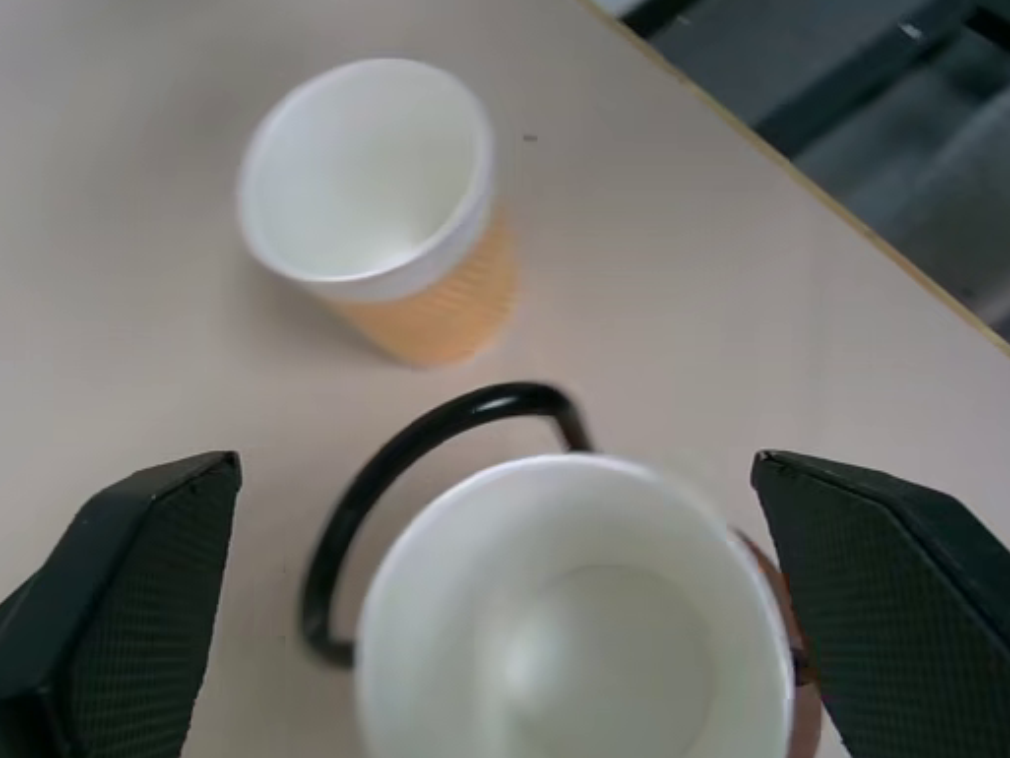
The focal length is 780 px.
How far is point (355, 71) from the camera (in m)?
0.225
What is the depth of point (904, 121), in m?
0.847
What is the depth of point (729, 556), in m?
0.134
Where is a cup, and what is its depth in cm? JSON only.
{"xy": [365, 189], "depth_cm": 23.2}
